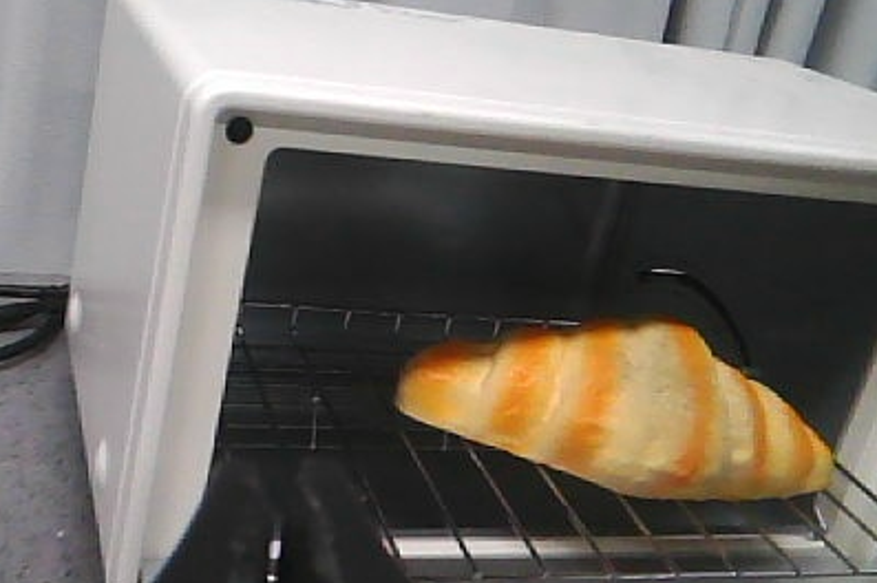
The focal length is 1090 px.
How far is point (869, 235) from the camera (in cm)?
43.3
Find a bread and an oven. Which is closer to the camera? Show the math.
Bread: pixel (617, 403), depth ≈ 36.8 cm
Oven: pixel (336, 186), depth ≈ 55.4 cm
Compare the depths: 36.8 < 55.4
Closer to the camera: bread
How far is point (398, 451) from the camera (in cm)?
48.1
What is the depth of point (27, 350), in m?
0.553
